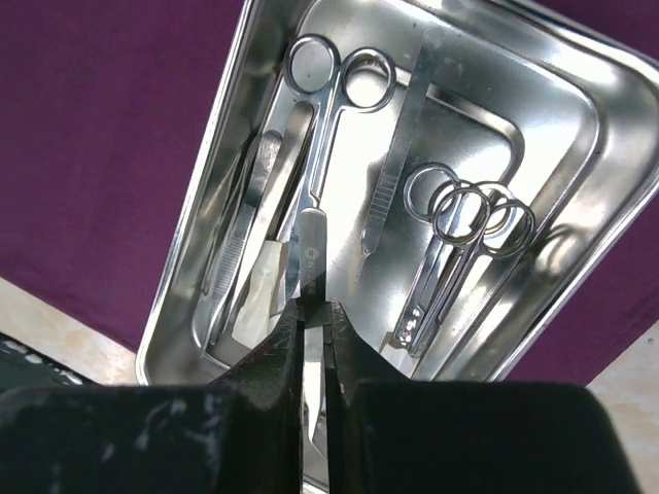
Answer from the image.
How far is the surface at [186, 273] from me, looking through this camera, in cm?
22 cm
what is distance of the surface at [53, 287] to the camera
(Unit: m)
0.26 m
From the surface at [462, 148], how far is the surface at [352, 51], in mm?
67 mm
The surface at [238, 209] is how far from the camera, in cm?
21 cm
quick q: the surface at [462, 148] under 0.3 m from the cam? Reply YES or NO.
YES
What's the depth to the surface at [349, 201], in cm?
20 cm
